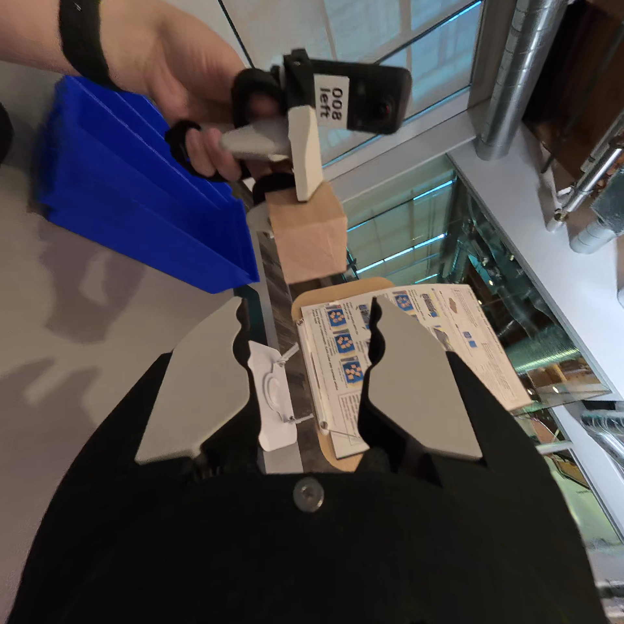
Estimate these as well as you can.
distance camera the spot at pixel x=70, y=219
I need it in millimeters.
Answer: 289 millimetres
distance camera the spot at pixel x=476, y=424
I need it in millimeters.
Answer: 67 millimetres
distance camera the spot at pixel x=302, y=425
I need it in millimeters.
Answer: 2346 millimetres
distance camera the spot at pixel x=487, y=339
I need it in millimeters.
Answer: 569 millimetres
